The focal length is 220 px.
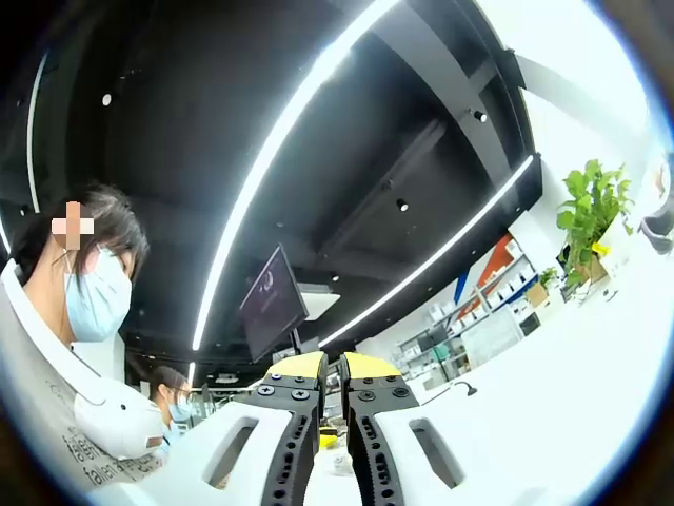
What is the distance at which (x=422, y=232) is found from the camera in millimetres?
3675

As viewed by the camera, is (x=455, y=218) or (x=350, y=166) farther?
(x=455, y=218)

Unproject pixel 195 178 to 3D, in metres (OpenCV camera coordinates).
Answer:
(-1.610, -0.864, 2.099)

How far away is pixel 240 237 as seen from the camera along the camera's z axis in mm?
2861

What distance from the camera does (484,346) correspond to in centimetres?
119.4

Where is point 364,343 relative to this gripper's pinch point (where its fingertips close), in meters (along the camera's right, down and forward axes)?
(0.872, 2.572, 5.984)

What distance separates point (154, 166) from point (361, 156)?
250.1 cm

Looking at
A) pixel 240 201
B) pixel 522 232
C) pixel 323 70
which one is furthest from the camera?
pixel 522 232

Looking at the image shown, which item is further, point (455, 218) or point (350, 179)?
point (455, 218)

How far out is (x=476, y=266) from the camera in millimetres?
4775

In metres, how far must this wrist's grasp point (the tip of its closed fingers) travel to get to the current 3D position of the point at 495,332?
1.591

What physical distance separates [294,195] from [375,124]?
1.297 metres

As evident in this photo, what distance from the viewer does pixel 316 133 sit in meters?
2.156

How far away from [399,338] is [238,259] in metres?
4.601

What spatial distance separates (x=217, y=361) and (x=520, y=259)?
8008mm

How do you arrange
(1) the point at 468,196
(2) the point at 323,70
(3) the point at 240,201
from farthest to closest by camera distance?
(1) the point at 468,196
(3) the point at 240,201
(2) the point at 323,70

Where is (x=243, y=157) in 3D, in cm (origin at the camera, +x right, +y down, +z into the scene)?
(-99.7, -105.2, 213.5)

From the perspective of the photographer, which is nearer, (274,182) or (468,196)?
(274,182)

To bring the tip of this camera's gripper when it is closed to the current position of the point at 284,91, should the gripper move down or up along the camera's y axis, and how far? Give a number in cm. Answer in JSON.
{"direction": "up", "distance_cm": 165.6}

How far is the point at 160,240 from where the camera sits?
2.446 meters

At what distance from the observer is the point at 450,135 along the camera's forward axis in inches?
95.00

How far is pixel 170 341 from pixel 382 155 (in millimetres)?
5986

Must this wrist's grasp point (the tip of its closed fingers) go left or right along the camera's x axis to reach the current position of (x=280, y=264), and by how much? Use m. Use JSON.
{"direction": "left", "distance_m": 0.248}

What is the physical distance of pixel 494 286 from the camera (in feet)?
13.649

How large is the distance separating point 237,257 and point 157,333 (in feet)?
11.226

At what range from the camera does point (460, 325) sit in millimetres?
4538

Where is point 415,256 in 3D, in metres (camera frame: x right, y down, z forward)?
(1.560, 0.062, 4.108)
